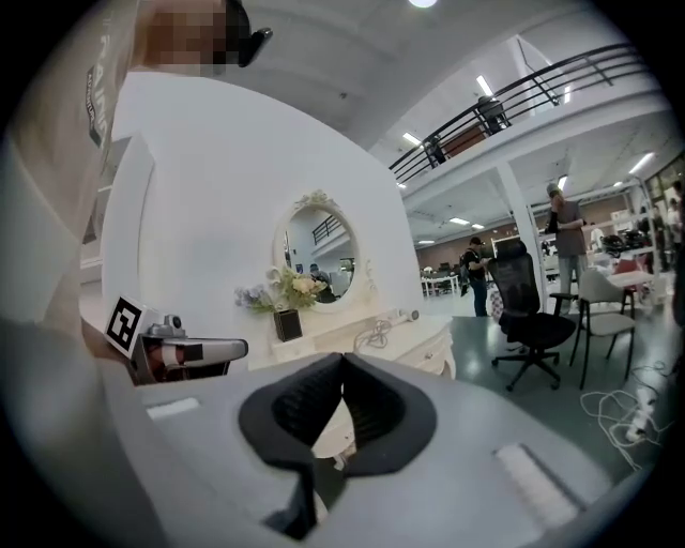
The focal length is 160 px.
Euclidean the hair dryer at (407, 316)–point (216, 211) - 1200 mm
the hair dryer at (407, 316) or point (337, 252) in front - The hair dryer at (407, 316)
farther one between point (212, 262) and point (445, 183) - Point (445, 183)
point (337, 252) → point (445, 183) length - 3026 mm
